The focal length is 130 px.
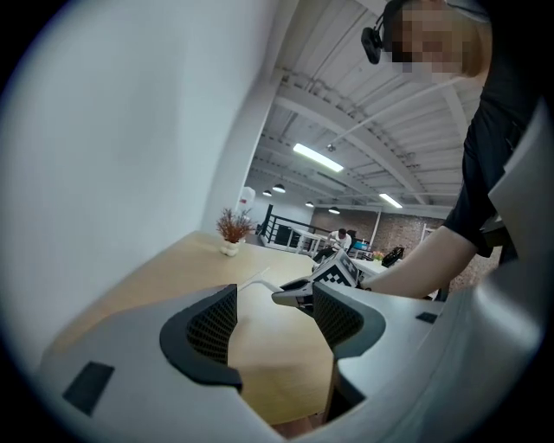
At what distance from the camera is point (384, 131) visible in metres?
1.616

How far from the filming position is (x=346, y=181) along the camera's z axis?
393.9cm

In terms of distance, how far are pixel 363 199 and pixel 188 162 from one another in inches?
221.38

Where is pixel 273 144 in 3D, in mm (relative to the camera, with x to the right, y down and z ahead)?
(-99, -2065, 3268)

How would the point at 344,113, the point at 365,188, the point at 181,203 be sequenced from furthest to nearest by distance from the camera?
the point at 365,188 > the point at 344,113 > the point at 181,203

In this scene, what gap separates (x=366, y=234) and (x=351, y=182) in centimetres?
218.7

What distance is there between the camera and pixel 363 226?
15.167 ft

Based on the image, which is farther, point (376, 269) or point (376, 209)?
point (376, 209)

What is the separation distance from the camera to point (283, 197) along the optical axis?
4.857m

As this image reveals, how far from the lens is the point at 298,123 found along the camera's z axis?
2310 millimetres

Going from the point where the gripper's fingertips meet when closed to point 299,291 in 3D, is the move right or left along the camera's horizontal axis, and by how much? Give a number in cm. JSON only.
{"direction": "right", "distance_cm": 4.0}

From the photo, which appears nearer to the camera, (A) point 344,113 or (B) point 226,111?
(B) point 226,111

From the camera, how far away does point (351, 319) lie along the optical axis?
0.065 meters

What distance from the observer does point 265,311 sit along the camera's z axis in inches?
14.70

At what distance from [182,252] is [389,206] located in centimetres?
610.1

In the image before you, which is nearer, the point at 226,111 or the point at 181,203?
the point at 181,203

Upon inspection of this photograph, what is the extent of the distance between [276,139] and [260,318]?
3.780 metres

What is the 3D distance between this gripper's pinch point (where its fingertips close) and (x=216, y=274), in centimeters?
49.7

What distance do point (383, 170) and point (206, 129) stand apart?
13.021 ft

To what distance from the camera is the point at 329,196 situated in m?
4.866

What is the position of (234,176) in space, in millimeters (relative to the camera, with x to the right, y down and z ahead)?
(-416, -427, 1209)

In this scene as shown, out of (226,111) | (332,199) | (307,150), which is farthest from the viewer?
(332,199)

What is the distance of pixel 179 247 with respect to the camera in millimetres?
602

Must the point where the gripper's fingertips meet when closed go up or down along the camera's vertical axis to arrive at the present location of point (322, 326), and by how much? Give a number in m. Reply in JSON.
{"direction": "down", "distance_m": 0.042}

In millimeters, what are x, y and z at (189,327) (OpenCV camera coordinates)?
(-48, 59, 52)

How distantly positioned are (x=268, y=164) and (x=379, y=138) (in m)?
3.588

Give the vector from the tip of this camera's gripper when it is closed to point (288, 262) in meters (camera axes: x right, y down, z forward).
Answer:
(0.076, 0.243, 0.780)
